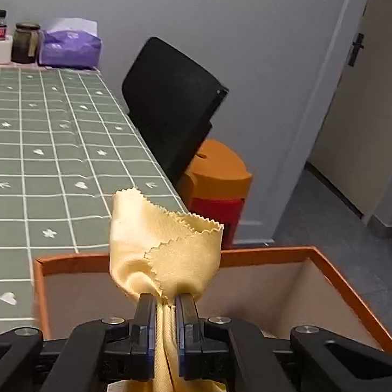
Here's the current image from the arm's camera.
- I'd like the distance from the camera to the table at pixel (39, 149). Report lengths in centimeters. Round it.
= 55
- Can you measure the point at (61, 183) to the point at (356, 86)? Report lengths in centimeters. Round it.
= 254
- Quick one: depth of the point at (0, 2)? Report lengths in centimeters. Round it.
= 84
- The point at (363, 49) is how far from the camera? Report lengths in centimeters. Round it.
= 248
